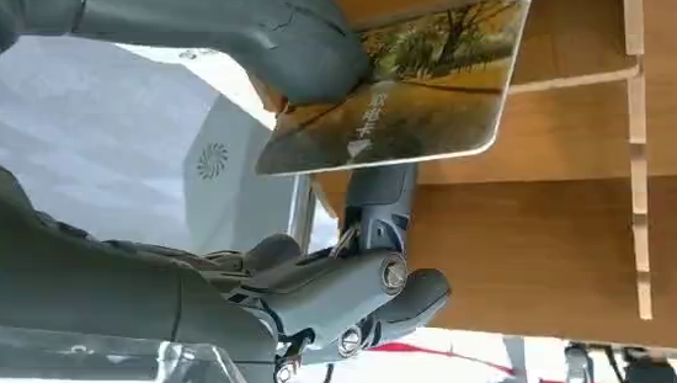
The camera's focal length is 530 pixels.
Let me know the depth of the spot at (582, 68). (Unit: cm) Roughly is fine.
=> Roughly 12 cm
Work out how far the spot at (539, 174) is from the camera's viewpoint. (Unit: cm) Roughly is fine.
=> Roughly 21 cm
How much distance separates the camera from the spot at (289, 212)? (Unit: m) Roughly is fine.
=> Roughly 1.29 m
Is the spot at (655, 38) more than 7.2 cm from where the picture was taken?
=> Yep
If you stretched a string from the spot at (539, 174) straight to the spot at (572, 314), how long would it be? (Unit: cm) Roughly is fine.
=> Roughly 5 cm
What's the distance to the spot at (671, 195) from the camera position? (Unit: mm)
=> Roughly 194 mm
